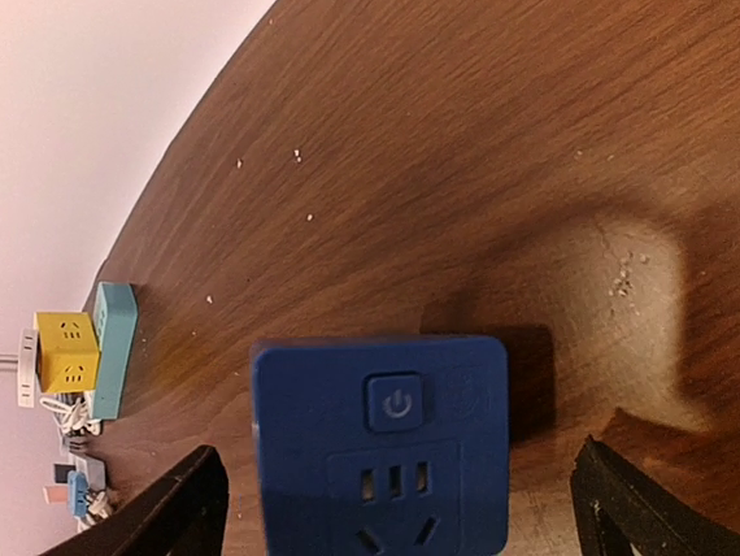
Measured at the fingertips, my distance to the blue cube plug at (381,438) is 13 millimeters.
